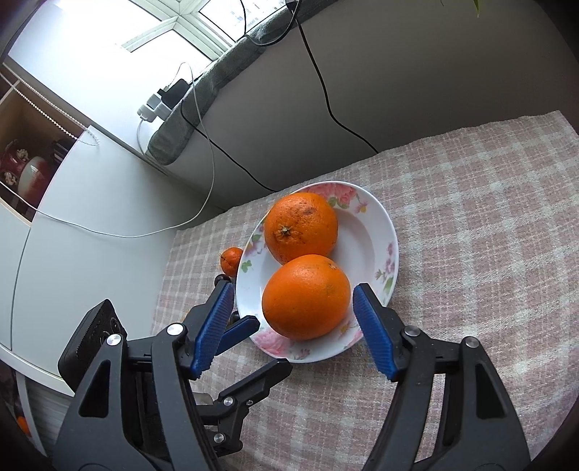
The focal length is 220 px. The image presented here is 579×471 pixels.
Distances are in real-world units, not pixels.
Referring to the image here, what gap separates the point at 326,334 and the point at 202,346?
12.6 centimetres

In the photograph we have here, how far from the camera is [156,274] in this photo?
19.36 inches

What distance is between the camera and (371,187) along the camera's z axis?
0.231m

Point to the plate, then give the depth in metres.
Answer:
(376,232), 0.177 metres

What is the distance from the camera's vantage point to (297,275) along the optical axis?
153 mm

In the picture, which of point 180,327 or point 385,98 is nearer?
point 180,327

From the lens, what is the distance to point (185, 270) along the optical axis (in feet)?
1.410

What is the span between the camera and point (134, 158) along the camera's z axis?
19.01 inches

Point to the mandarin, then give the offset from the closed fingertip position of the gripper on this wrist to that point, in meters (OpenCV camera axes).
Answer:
[232, 260], offset (-0.079, 0.005, 0.155)

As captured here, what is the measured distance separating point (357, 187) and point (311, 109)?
206mm

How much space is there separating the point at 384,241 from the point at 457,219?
0.245 feet

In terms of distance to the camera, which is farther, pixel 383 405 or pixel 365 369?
pixel 365 369

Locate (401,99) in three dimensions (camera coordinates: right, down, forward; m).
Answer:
(0.174, -0.203, 0.276)

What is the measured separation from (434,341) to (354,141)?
0.368 m

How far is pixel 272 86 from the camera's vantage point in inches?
11.79

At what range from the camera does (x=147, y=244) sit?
0.490 metres

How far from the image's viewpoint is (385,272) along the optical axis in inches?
6.10

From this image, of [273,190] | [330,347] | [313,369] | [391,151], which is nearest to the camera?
[330,347]

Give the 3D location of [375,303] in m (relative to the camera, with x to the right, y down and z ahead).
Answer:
(0.040, 0.035, 0.095)
